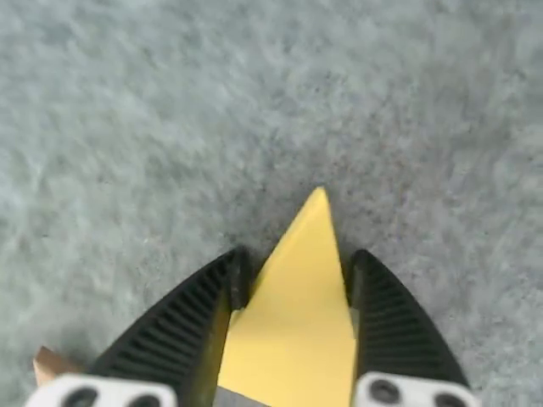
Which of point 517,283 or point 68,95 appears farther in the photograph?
point 517,283

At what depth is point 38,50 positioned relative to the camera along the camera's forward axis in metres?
0.083

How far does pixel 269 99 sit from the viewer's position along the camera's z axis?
88mm

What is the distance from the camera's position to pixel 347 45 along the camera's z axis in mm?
85

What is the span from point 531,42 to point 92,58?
0.097m

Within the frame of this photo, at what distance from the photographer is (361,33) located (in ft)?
0.275

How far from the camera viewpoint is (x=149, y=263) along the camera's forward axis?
0.334 feet

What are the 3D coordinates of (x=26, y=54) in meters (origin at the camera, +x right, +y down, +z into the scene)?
(-0.052, -0.031, 0.084)

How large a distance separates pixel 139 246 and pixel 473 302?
0.305 ft

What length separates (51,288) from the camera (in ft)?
0.340

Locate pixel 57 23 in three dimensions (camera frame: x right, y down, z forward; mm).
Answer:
(-44, -37, 82)

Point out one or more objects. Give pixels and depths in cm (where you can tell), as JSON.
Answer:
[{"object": "tan triangle", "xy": [47, 364], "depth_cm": 10.5}, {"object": "yellow triangle", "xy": [293, 326]}]

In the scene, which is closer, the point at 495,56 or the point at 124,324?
the point at 495,56

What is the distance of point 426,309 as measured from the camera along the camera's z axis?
0.362 feet

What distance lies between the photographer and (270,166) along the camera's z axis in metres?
0.094

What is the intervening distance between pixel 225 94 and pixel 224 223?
0.105ft
